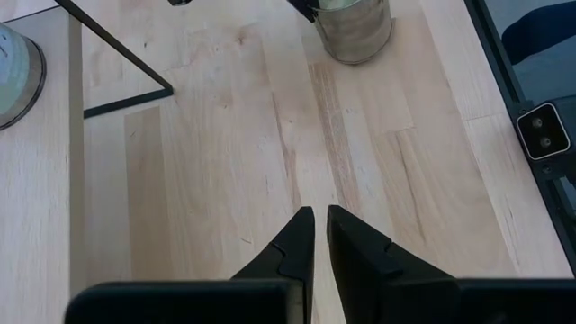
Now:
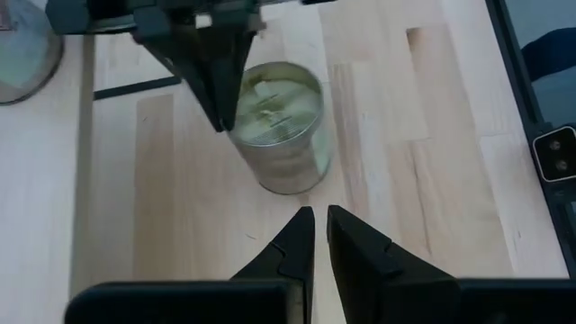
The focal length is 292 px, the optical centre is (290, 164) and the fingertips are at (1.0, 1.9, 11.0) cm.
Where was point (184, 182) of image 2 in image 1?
[176, 191]
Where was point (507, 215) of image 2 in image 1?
[497, 196]
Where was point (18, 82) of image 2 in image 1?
[3, 109]
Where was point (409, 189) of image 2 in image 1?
[398, 179]
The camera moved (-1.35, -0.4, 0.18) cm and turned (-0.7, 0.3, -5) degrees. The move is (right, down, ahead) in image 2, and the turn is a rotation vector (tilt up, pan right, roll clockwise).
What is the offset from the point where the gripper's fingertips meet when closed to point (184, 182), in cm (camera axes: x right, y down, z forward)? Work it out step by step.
In image 1: (176, 191)
Lens distortion: small
With the camera's turn undone = (176, 191) rotated by (0.7, -0.3, 5) degrees = (173, 177)
Parallax in x = 173 - 184 = -11 px
Pixels from centre = 173 - 290 = -117 px
Depth = (focal length * move right - pixels from centre * move ahead) / parallax = (292 * (-1.35) - (-117) * 0.18) / (-11) = (-394.2 - (-21.06)) / (-11) = -373.14 / (-11) = 33.9 cm
Right of the camera = (x - centre x) * depth / focal length = (184 - 290) * 33.9 / 292 = -12.3 cm
Down from the camera = (y - centre y) * depth / focal length = (182 - 164) * 33.9 / 292 = 2.1 cm
From the fingertips = (right, down, depth) - fingertips = (-12.3, 2.1, 33.9) - (1.0, 1.9, 11.0) = (-13.3, 0.2, 22.9) cm
Between the fingers? no
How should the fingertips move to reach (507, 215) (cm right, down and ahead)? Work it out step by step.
In image 1: (497, 196)
Lens distortion: small
With the camera's turn undone = (497, 196) rotated by (0.7, -0.3, 5) degrees = (491, 210)
Parallax in x = 491 - 507 = -16 px
Pixels from centre = 491 - 290 = 201 px
Depth = (focal length * move right - pixels from centre * move ahead) / parallax = (292 * (-1.35) - 201 * 0.18) / (-16) = (-394.2 - 36.18) / (-16) = -430.38 / (-16) = 26.9 cm
Right of the camera: about 20.2 cm
Down from the camera: about 4.7 cm
From the fingertips = (right, down, depth) - fingertips = (20.2, 4.7, 26.9) - (1.0, 1.9, 11.0) = (19.2, 2.8, 15.9) cm
Between the fingers? no
